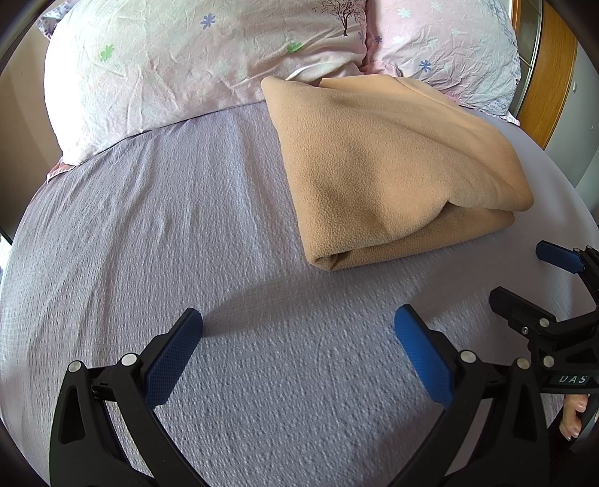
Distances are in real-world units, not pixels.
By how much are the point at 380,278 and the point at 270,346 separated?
7.8cm

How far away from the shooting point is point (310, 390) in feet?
0.339

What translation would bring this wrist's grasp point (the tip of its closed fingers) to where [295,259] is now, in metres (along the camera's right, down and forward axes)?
(-0.001, -0.025, 0.018)

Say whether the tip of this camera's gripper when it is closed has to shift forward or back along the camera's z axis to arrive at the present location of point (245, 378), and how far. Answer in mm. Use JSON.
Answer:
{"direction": "back", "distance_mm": 23}

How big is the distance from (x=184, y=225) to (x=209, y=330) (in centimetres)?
8.9

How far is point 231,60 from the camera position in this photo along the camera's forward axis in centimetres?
24.5

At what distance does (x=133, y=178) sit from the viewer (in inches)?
8.32

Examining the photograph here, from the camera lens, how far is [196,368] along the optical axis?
109mm

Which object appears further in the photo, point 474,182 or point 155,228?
point 155,228

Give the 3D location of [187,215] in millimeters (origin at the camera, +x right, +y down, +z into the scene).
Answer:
(-91, -24, 174)

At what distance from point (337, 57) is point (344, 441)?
461 mm

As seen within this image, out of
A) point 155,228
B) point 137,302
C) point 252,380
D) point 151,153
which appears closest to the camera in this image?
point 252,380

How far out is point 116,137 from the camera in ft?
0.910

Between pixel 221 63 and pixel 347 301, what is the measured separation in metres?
0.341

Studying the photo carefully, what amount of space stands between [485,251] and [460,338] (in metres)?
0.084

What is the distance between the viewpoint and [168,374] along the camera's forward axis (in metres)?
0.072

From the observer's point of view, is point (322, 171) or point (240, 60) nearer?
point (322, 171)

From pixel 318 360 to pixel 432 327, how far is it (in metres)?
0.073

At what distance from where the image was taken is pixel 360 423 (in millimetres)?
91

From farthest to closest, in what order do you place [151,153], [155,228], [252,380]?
[151,153]
[155,228]
[252,380]

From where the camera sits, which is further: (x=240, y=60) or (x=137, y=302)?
(x=240, y=60)

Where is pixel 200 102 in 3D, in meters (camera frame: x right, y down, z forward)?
(-0.149, -0.215, 0.280)

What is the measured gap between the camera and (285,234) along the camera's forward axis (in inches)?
6.27

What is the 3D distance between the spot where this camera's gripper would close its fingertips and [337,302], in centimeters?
2.3

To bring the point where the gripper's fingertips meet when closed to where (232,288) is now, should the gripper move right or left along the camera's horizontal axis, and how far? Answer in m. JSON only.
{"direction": "left", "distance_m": 0.040}

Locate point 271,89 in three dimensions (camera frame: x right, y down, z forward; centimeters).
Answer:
(-3.1, -17.8, 22.2)

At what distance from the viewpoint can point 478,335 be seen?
0.112m
